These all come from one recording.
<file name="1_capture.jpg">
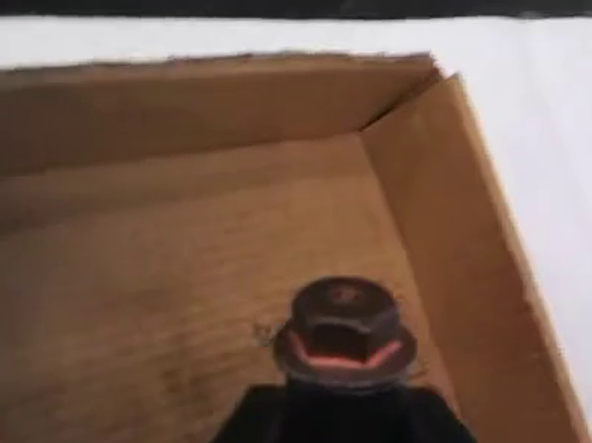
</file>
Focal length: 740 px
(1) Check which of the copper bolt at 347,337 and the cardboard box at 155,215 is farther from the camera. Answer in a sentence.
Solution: Of the copper bolt at 347,337 and the cardboard box at 155,215, the one farther from the camera is the cardboard box.
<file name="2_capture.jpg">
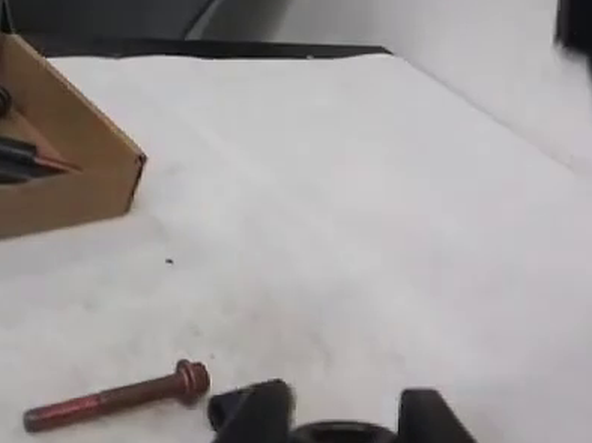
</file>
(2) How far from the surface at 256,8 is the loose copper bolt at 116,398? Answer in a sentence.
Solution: The straight-line distance between the loose copper bolt at 116,398 and the surface at 256,8 is 86.8 cm.
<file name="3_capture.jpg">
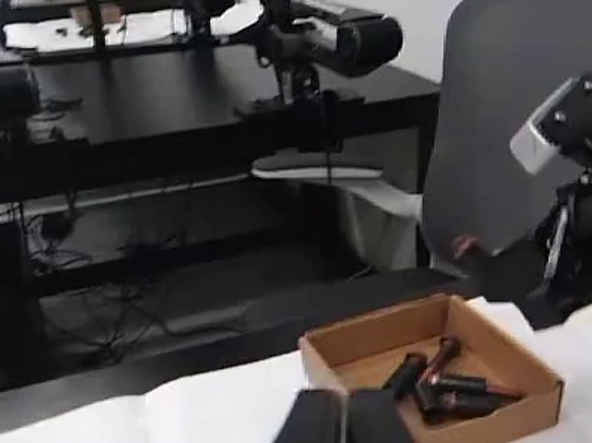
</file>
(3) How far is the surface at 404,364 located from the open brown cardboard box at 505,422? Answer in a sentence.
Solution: In the real scene, the surface at 404,364 and the open brown cardboard box at 505,422 are separated by 10.9 cm, point to point.
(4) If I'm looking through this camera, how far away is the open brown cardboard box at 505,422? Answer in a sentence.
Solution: The z-distance from the camera to the open brown cardboard box at 505,422 is 51.9 cm.
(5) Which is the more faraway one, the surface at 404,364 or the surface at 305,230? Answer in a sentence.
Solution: Of the two, the surface at 404,364 and the surface at 305,230, the farther is the surface at 305,230.
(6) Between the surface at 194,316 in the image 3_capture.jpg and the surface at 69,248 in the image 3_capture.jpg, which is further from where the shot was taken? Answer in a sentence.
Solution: Measured from the camera, the farther of the surface at 69,248 in the image 3_capture.jpg and the surface at 194,316 in the image 3_capture.jpg is the surface at 69,248 in the image 3_capture.jpg.
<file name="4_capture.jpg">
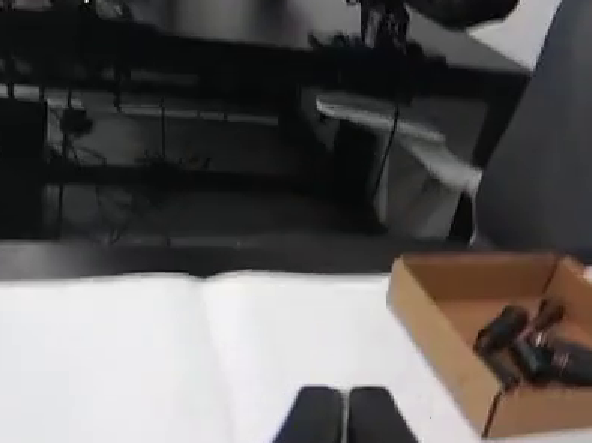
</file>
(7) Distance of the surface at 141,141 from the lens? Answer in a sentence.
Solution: The distance from the camera to the surface at 141,141 comes out to 270.8 cm.
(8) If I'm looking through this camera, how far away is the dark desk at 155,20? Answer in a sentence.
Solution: The distance between the lens and the dark desk at 155,20 is 130.1 cm.
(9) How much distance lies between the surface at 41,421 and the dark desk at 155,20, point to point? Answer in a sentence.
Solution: The distance of the surface at 41,421 from the dark desk at 155,20 is about 101.4 cm.
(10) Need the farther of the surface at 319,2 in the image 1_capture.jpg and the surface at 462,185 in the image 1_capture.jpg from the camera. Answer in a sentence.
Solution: Comparing how far the surface at 319,2 in the image 1_capture.jpg and the surface at 462,185 in the image 1_capture.jpg are from the camera, the farther is the surface at 319,2 in the image 1_capture.jpg.
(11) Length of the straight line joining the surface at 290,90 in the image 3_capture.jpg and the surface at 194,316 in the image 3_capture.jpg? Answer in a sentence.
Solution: The 3D distance between the surface at 290,90 in the image 3_capture.jpg and the surface at 194,316 in the image 3_capture.jpg comes to 92.9 cm.
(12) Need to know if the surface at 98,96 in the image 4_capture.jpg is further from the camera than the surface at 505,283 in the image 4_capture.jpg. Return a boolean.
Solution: true
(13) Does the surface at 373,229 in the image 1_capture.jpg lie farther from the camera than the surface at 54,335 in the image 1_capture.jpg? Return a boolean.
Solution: true
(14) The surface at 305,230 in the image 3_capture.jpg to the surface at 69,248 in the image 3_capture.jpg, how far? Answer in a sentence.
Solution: The real-world distance between the surface at 305,230 in the image 3_capture.jpg and the surface at 69,248 in the image 3_capture.jpg is approximately 81.6 cm.
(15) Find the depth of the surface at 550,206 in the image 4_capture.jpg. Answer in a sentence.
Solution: Along the camera's viewing axis, the surface at 550,206 in the image 4_capture.jpg is 117.6 cm out.
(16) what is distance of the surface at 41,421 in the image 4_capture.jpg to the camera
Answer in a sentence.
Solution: Measured from the camera, the surface at 41,421 in the image 4_capture.jpg is 39.8 cm away.
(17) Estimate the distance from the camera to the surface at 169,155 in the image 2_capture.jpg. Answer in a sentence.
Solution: The surface at 169,155 in the image 2_capture.jpg is at a depth of 50.8 cm.
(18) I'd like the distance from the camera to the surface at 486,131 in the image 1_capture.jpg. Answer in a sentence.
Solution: The camera sees the surface at 486,131 in the image 1_capture.jpg at a depth of 29.2 cm.
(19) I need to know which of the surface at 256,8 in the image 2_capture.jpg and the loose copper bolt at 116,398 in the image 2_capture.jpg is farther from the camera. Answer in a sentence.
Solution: Comparing how far the surface at 256,8 in the image 2_capture.jpg and the loose copper bolt at 116,398 in the image 2_capture.jpg are from the camera, the farther is the surface at 256,8 in the image 2_capture.jpg.
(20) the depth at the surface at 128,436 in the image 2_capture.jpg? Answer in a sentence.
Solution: The distance from the camera to the surface at 128,436 in the image 2_capture.jpg comes out to 30.4 cm.
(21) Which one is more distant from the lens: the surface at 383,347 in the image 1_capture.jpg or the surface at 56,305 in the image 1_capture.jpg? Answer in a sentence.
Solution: Given the surface at 383,347 in the image 1_capture.jpg and the surface at 56,305 in the image 1_capture.jpg, the farther one from the lens is the surface at 56,305 in the image 1_capture.jpg.
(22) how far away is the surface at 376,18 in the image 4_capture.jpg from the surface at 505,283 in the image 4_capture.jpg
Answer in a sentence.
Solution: The estimated distance from the surface at 376,18 in the image 4_capture.jpg to the surface at 505,283 in the image 4_capture.jpg is 91.4 cm.
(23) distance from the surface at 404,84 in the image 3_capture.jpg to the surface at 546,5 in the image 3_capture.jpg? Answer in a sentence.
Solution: The actual distance between the surface at 404,84 in the image 3_capture.jpg and the surface at 546,5 in the image 3_capture.jpg is close to 50.6 cm.
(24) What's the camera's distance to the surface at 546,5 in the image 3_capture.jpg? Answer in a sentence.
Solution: The surface at 546,5 in the image 3_capture.jpg sits 118.5 cm from the camera.
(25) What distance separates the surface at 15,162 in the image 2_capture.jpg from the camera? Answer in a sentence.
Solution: Looking through the camera, the surface at 15,162 in the image 2_capture.jpg is about 41.5 cm away.
